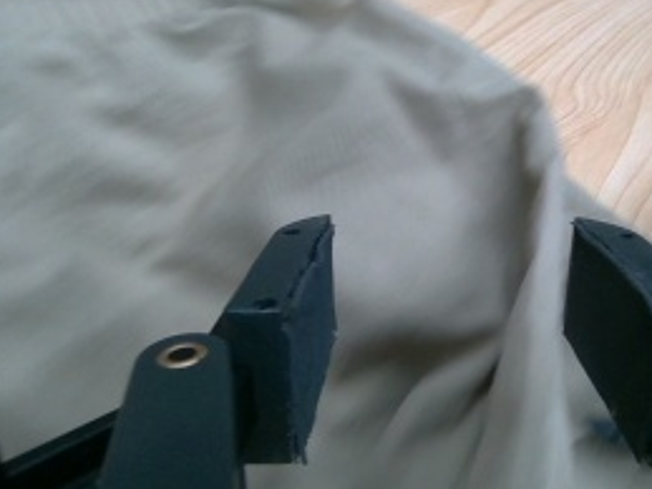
Of pixel 195,1 and the cloth near 117,142, which one is farther from the camera?
Checking the cloth near 117,142 against pixel 195,1, the farther from the camera turns out to be pixel 195,1.
Of pixel 293,177 and pixel 399,51, which one is farther from the camera?
Checking pixel 399,51 against pixel 293,177, the farther from the camera turns out to be pixel 399,51.
Of pixel 585,170 and pixel 409,434, which one is farther from the camera?
Checking pixel 409,434 against pixel 585,170, the farther from the camera turns out to be pixel 585,170.
What's the range from the camera to pixel 353,215? Give it in cm.
The camera sees pixel 353,215 at a depth of 20.7cm.
What is the distance between the camera and pixel 509,248? Give it in cm.
The camera depth at pixel 509,248 is 21.4cm.
What distance separates the cloth near 117,142 from pixel 509,248? Give it in cm.
The segment joining the cloth near 117,142 and pixel 509,248 has a length of 15.3cm.
How far from pixel 399,51 is pixel 585,170? Give it in cm.
The segment joining pixel 585,170 and pixel 399,51 has a length of 10.5cm.
If you stretched a string from pixel 293,177 straight to pixel 195,1, how long would it be? Give it in cm.
The direct distance between pixel 293,177 and pixel 195,1 works out to 9.7cm.
